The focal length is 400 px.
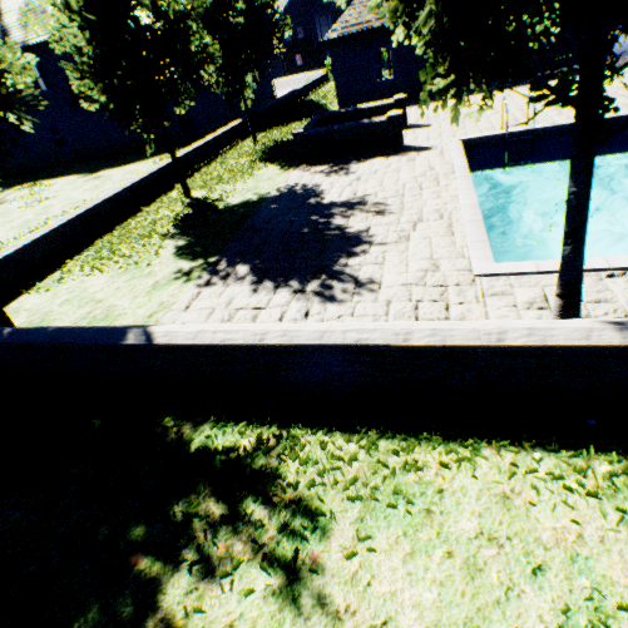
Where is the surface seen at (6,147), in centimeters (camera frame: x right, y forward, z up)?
(-2216, 2728, 1207)

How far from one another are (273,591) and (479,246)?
217 inches

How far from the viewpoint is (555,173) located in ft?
38.8

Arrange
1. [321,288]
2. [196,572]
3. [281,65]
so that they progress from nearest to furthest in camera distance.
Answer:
[196,572], [321,288], [281,65]

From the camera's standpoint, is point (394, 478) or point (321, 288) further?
point (321, 288)

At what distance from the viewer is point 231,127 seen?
19.2m

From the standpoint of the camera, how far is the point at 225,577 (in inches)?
131

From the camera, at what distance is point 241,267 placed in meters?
7.77

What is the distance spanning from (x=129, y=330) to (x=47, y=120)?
28771mm

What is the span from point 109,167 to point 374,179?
17717mm

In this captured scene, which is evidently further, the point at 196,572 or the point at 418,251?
the point at 418,251

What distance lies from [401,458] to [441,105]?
3263 millimetres

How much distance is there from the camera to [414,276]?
6.29m

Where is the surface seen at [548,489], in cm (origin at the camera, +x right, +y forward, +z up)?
(186, 338, -137)

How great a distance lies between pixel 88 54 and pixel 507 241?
1216 centimetres

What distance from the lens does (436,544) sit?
3241 millimetres

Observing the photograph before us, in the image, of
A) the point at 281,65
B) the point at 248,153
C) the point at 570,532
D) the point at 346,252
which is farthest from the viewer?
the point at 281,65

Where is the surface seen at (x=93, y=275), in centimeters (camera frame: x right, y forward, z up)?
(-505, 897, 91)

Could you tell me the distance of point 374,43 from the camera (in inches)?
740

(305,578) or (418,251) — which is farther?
(418,251)

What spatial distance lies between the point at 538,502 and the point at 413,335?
161 centimetres

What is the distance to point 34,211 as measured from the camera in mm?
16005

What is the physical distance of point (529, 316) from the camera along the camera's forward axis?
5.05 metres
